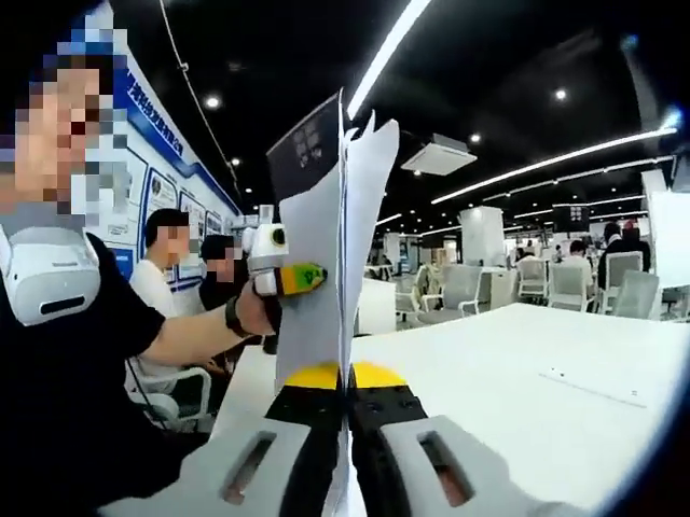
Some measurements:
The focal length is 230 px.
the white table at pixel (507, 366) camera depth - 0.35 meters
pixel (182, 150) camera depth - 1.97 meters
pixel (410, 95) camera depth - 2.06 meters
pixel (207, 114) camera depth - 2.05 meters
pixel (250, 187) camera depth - 4.68 meters
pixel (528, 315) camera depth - 0.66 meters
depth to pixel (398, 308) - 2.66 meters
